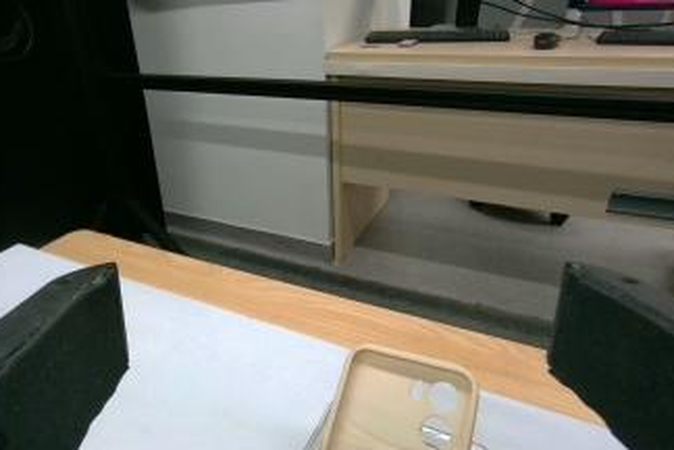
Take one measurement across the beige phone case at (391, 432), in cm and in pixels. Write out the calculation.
Real span ≈ 8.0 cm
Edge pixels: (331, 419), (469, 449)
Span in pixels = √((469 - 331)² + (449 - 419)²) = 141 px
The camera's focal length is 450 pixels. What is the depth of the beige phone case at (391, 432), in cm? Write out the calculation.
Distance from the camera = focal length × real span / span in pixels = 450 × 8.0 / 141 = 25.5 cm
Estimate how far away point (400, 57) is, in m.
1.25
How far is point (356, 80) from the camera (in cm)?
132.1
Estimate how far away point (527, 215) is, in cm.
197.6
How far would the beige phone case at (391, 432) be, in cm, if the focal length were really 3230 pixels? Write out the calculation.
Distance from the camera = focal length × real span / span in pixels = 3230 × 8.0 / 141 = 183.3 cm
